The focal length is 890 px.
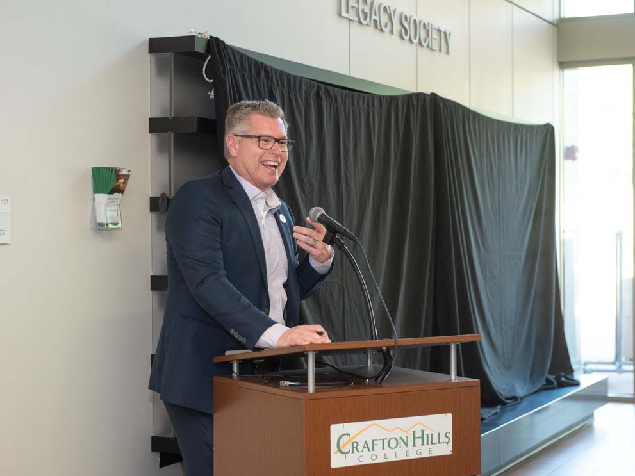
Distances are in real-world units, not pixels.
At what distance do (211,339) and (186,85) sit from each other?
1177 millimetres

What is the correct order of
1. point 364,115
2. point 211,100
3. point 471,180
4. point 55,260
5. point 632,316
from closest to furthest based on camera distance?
point 55,260 → point 211,100 → point 364,115 → point 471,180 → point 632,316

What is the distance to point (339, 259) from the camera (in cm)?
421

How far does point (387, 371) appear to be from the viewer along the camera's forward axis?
93.6 inches

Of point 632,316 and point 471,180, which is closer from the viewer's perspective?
point 471,180

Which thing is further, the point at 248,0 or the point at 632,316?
the point at 632,316

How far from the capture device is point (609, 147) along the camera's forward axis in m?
7.59

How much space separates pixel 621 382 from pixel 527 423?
2.55 meters

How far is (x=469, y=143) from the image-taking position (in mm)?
5416

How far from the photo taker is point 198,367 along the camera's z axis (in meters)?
2.67

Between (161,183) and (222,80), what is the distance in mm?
452

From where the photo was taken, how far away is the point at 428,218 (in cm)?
492

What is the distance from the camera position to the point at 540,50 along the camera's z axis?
7197 millimetres

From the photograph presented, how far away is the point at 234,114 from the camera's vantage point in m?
2.79

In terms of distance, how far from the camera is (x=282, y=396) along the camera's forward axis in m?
2.23

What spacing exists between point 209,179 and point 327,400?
88 centimetres

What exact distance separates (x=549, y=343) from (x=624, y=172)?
75.5 inches

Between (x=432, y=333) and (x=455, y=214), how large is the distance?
27.0 inches

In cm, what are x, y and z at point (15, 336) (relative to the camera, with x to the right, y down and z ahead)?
(-97, 31, 284)

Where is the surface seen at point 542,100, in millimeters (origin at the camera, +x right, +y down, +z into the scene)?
(1810, -1110, 7244)

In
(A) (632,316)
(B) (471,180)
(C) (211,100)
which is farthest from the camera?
(A) (632,316)

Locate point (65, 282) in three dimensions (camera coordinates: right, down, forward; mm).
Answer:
(-851, 150, 3006)

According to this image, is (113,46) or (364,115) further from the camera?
(364,115)
